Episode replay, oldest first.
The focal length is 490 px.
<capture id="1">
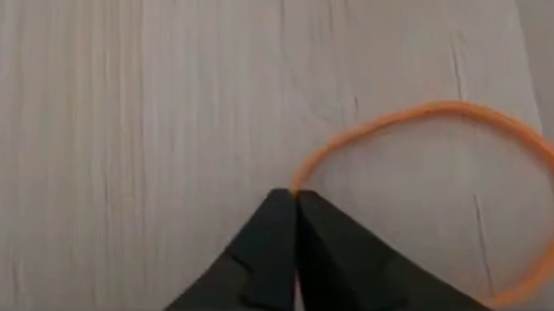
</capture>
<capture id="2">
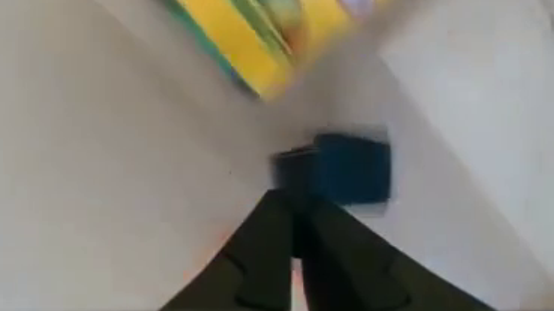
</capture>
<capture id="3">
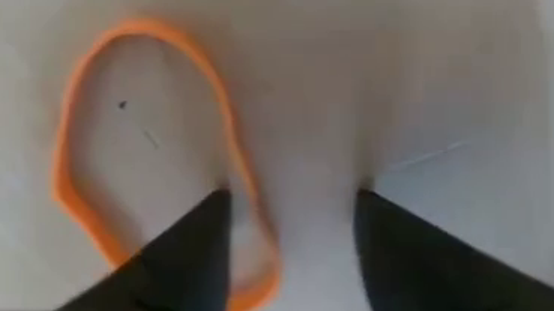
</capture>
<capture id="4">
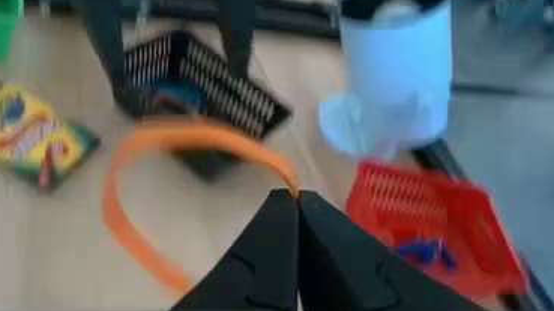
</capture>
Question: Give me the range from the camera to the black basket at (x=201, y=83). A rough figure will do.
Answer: Its depth is about 51 cm.

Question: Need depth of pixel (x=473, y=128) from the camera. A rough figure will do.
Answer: It's roughly 243 cm from the lens.

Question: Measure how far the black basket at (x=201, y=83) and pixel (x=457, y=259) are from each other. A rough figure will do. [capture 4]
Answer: Roughly 32 cm.

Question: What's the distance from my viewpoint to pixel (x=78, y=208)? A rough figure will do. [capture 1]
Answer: It's about 11 cm away.

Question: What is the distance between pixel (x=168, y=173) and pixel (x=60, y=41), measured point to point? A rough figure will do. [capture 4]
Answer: About 19 cm apart.

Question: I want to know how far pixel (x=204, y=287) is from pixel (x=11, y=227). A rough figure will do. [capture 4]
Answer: Looks like 34 cm.

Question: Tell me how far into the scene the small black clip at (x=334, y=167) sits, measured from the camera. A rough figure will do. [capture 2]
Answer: 14 cm or so.

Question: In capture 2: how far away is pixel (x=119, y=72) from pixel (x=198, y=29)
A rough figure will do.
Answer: That's roughly 3 cm.

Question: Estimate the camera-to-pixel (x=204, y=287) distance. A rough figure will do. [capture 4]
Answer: Estimated at 6 cm.

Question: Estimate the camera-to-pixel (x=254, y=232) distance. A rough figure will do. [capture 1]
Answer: It's about 8 cm away.

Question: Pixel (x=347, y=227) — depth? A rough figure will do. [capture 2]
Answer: Looks like 9 cm.

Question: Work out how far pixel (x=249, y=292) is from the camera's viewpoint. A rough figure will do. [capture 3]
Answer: It's roughly 12 cm from the lens.

